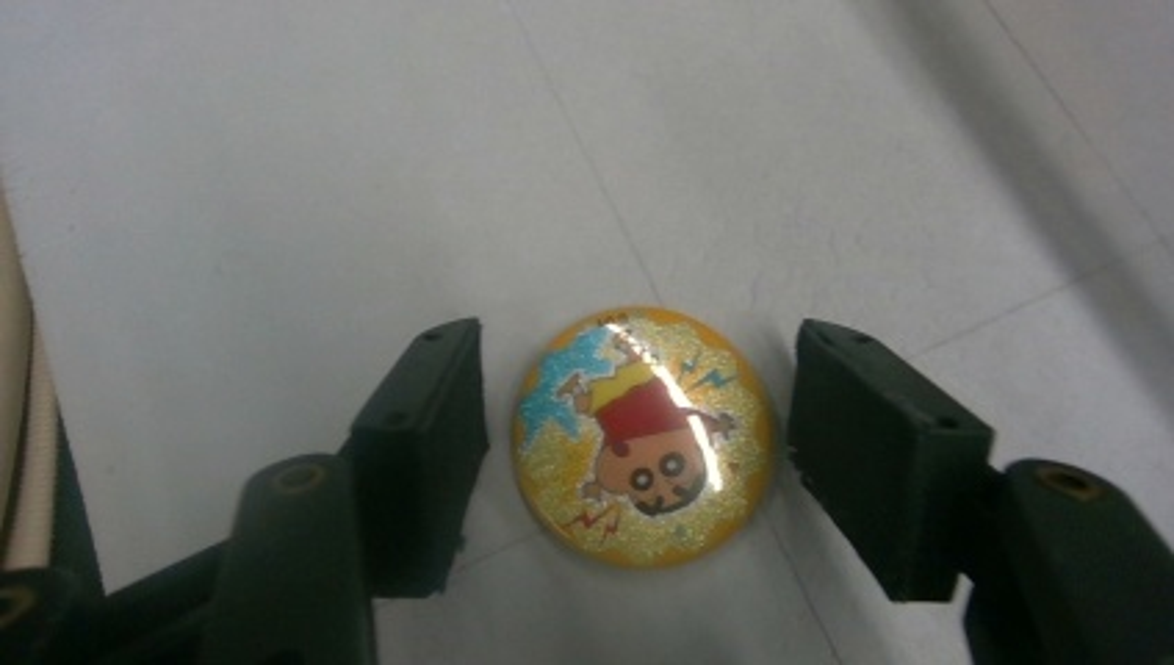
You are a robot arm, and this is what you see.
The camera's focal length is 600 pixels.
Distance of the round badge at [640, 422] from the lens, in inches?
4.0in
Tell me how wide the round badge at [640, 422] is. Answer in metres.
0.043m
